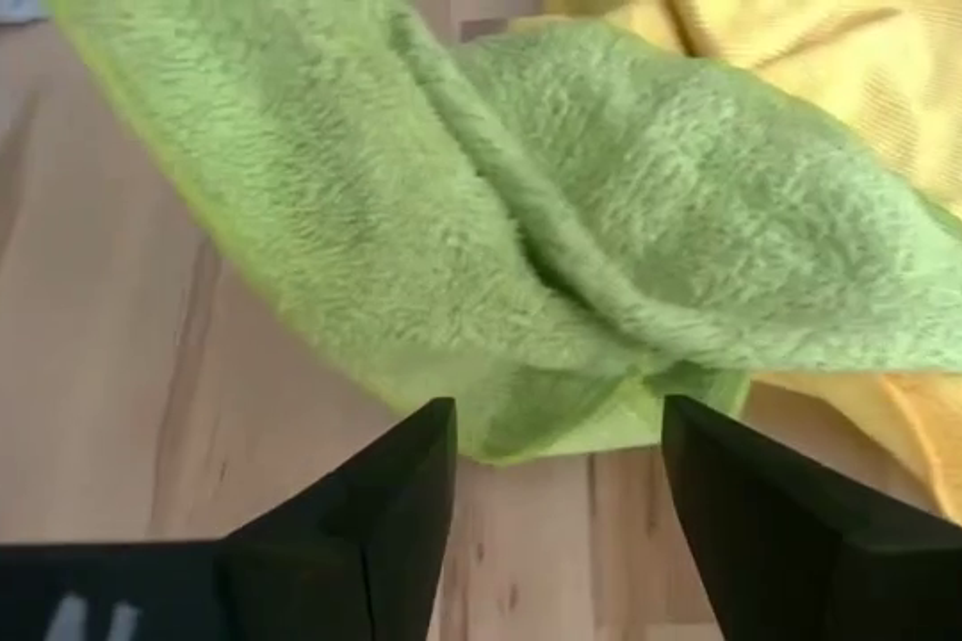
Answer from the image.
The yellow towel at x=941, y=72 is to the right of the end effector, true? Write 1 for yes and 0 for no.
1
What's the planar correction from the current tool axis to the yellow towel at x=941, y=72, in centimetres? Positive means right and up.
(14.2, 6.8)
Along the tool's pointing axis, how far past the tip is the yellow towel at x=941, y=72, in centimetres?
12.7
